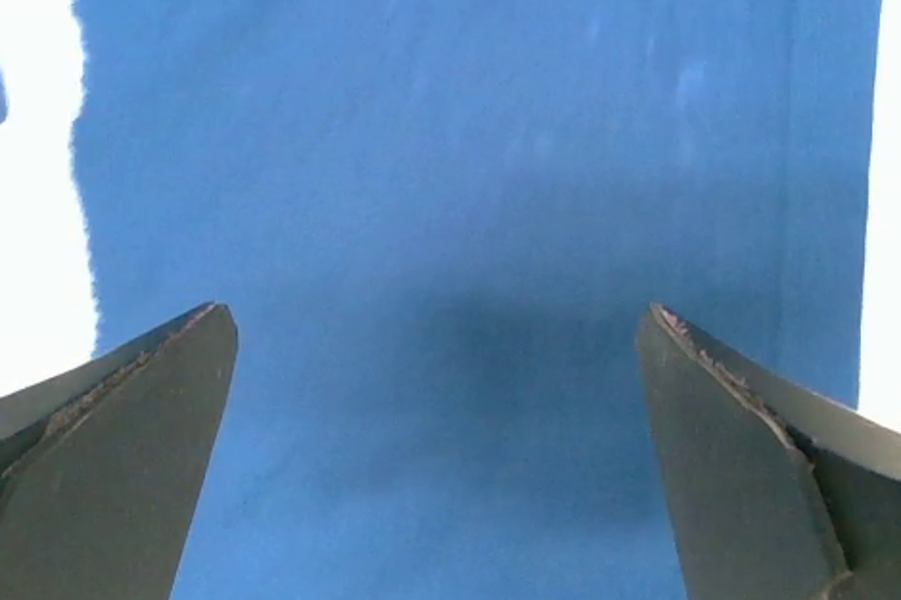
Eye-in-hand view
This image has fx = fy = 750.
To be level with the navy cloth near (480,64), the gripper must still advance 119 mm.
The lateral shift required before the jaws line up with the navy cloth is 10 mm to the right.
